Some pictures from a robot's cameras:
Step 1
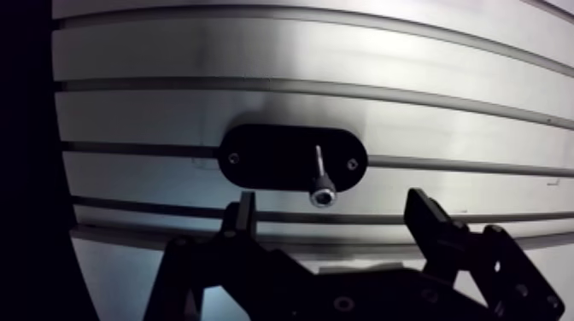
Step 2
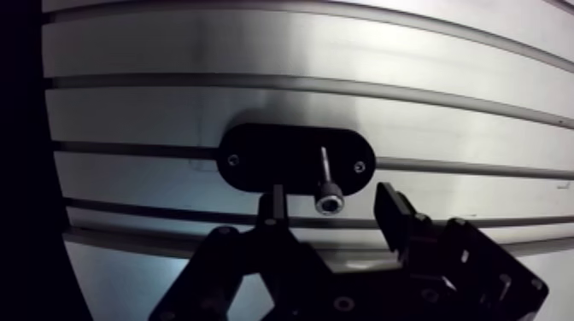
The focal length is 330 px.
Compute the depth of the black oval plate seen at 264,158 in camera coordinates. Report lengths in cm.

20.6

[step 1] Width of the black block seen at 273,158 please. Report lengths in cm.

4.5

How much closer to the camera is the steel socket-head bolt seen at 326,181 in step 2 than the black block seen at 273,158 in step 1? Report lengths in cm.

3.8

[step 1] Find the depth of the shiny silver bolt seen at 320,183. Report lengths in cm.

18.8

